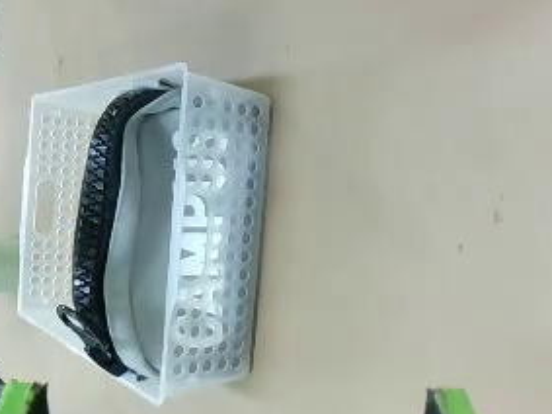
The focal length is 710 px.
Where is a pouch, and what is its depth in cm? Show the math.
Location: (151, 241)
Endpoints: (106, 369), (128, 93)
Size in pixels = sqrt((128 - 106)**2 + (369 - 93)**2) = 277 px
True size ~ 17.8 cm
Depth = focal length * true size / size in pixels = 710 * 17.8 / 277 = 45.6 cm
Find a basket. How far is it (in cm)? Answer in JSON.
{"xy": [242, 141], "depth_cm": 45.9}
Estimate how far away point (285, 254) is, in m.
0.447
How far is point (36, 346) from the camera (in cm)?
82.2
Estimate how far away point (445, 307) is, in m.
0.337
